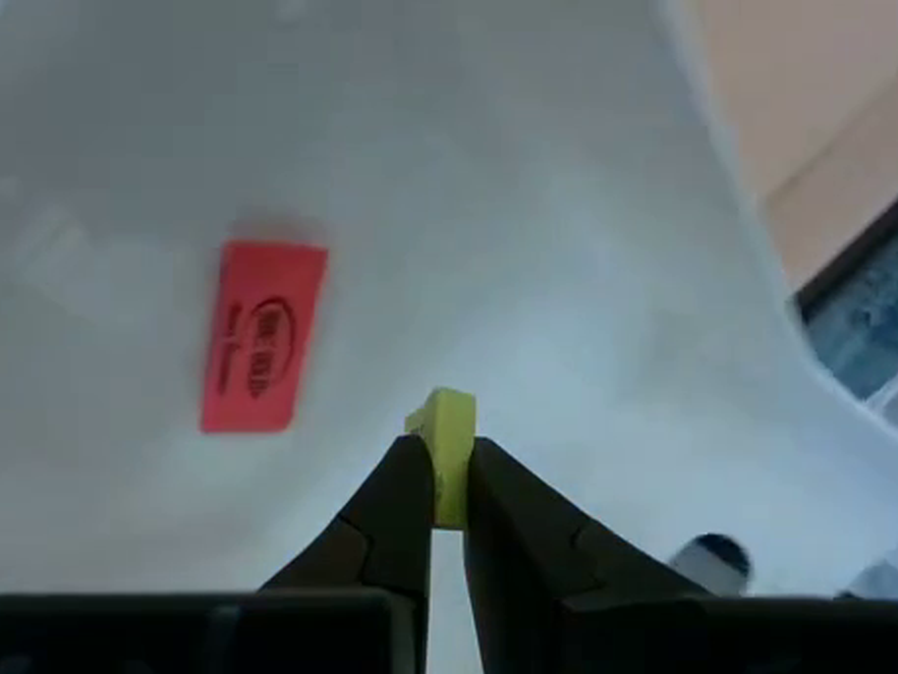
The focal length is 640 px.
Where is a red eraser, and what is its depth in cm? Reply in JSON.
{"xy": [262, 337], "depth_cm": 14.3}
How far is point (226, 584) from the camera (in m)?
0.186
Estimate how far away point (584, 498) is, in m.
0.239
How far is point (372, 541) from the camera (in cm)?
6.8
